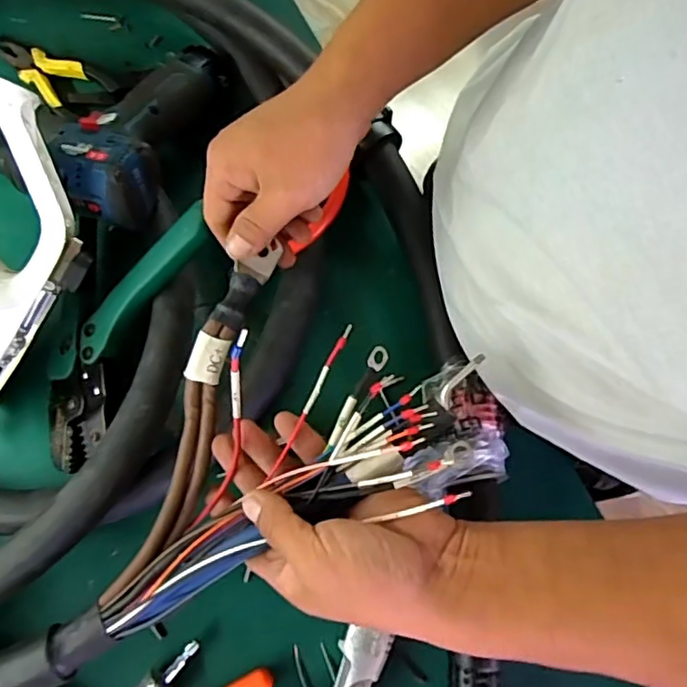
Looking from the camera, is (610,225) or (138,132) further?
(138,132)

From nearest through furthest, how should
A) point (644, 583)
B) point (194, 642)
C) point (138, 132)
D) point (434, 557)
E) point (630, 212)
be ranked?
point (630, 212), point (644, 583), point (434, 557), point (194, 642), point (138, 132)

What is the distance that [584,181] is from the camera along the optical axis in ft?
0.830

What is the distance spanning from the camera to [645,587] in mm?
273

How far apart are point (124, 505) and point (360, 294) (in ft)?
0.781

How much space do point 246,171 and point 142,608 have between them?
0.259 metres

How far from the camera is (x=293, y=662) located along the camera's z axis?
40.1 centimetres

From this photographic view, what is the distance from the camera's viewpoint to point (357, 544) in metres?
0.294

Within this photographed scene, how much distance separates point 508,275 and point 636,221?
86 mm

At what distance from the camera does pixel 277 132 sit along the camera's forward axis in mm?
316

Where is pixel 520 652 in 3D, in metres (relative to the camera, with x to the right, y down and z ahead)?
(0.083, 0.146, 0.291)

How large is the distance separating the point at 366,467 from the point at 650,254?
0.572ft

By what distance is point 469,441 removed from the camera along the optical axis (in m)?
0.404

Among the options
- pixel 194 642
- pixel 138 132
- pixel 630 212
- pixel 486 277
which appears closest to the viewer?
pixel 630 212

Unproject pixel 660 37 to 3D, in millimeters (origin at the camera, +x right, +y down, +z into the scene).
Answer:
(102, -99, 198)

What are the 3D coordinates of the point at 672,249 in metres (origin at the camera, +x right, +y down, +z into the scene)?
(0.124, -0.036, 0.234)

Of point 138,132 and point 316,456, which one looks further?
point 138,132

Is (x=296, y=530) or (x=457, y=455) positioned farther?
(x=457, y=455)

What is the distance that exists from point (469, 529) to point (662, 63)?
0.221 meters

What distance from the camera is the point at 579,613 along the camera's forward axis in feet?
0.914

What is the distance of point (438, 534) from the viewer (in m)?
0.310

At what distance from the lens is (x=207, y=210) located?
0.354 meters

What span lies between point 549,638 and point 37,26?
64.1cm
